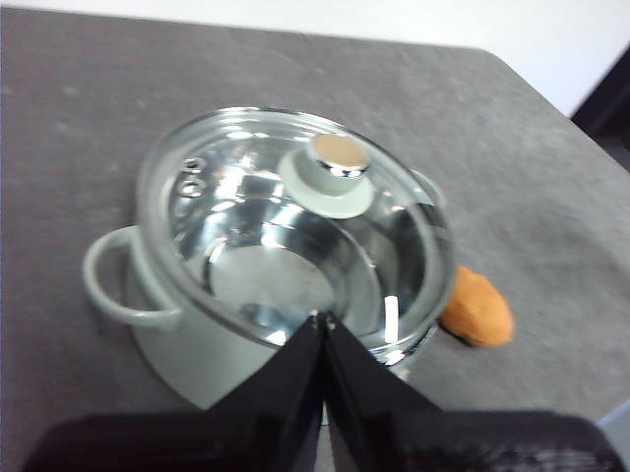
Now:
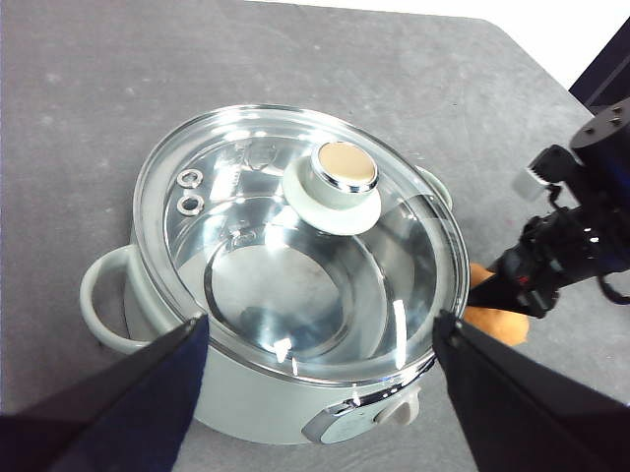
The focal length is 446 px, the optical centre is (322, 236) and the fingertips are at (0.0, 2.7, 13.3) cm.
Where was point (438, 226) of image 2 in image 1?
[426, 218]
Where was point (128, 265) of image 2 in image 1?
[130, 244]
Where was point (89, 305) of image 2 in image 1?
[92, 278]
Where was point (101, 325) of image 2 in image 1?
[104, 296]
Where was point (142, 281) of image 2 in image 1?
[143, 258]
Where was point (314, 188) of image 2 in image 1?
[309, 176]
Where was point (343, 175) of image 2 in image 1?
[336, 162]
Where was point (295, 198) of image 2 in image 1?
[292, 186]
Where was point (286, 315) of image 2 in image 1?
[281, 306]
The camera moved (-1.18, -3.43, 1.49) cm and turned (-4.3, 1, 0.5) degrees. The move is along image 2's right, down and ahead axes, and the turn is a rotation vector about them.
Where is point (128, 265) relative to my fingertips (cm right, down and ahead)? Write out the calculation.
Same point in image 1: (130, 244)
Lens distortion: small
Without the rotation = (130, 244) rotated by (4.3, -1, -0.5) degrees = (120, 212)
Parallax in y = 212 − 265 = -53 px
Pixels from centre = 212 − 236 = -24 px
Depth = (focal length × move down − pixels from centre × move ahead) ÷ parallax = (446 × (-3.43) − (-24) × 1.49) ÷ (-53) = (-1529.78 − (-35.76)) ÷ (-53) = -1494.02 ÷ (-53) = 28.2 cm
Right of the camera = (x − centre x) × depth ÷ focal length = (128 − 322) × 28.2 ÷ 446 = -12.3 cm
Down from the camera = (y − centre y) × depth ÷ focal length = (265 − 236) × 28.2 ÷ 446 = 1.8 cm
Offset = (right, down, depth) − fingertips = (-12.3, 1.8, 28.2) − (0.0, 2.7, 13.3) = (-12.3, -0.9, 14.9) cm
Between the fingers? no
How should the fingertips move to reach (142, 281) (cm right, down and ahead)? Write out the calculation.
Same point in image 1: (143, 258)
Lens distortion: small
Without the rotation = (143, 258) rotated by (4.3, -1, -0.5) degrees = (134, 226)
Parallax in y = 226 − 281 = -55 px
Pixels from centre = 226 − 236 = -10 px
Depth = (focal length × move down − pixels from centre × move ahead) ÷ parallax = (446 × (-3.43) − (-10) × 1.49) ÷ (-55) = (-1529.78 − (-14.9)) ÷ (-55) = -1514.88 ÷ (-55) = 27.5 cm
Right of the camera = (x − centre x) × depth ÷ focal length = (142 − 322) × 27.5 ÷ 446 = -11.1 cm
Down from the camera = (y − centre y) × depth ÷ focal length = (281 − 236) × 27.5 ÷ 446 = 2.8 cm
Offset = (right, down, depth) − fingertips = (-11.1, 2.8, 27.5) − (0.0, 2.7, 13.3) = (-11.1, 0.1, 14.2) cm
Between the fingers? no
